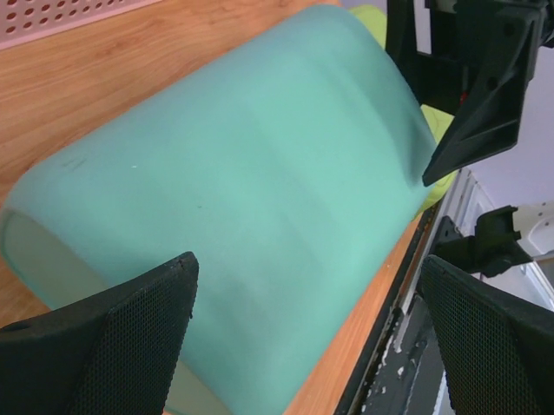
Operator: Is the teal container at pixel [255, 171] positioned to the left or right of the gripper in this frame?
Robot: left
Operator: Along the approach axis only, how far from the fingertips to the teal container at pixel [255, 171] (meters)? A rough figure will do.
Robot: 0.06 m
